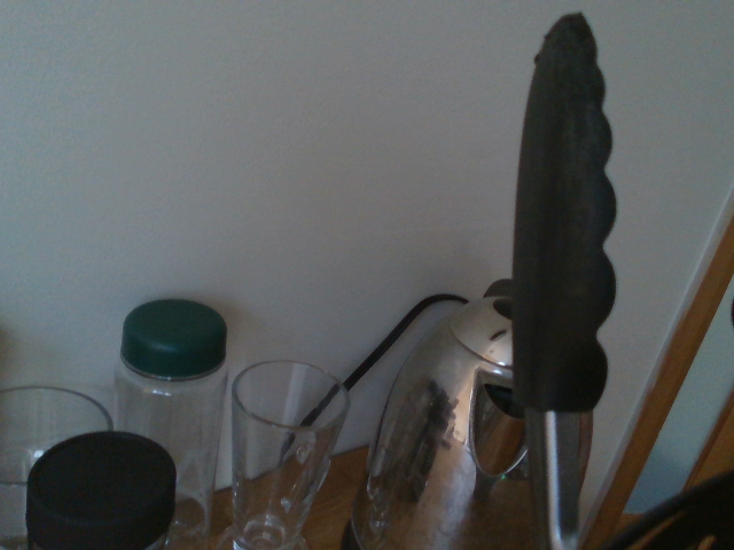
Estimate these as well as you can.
The surface at <404, 187> appears at a camera distance of 53 cm.
The surface at <616, 45> appears at a camera distance of 60 cm.
The surface at <178, 93> appears at a camera distance of 40 cm.
The surface at <86, 524> appears at a camera distance of 31 cm.
The surface at <180, 165> appears at a camera distance of 42 cm.
The surface at <426, 80> appears at a camera distance of 50 cm.
The surface at <457, 149> sits 55 cm from the camera.
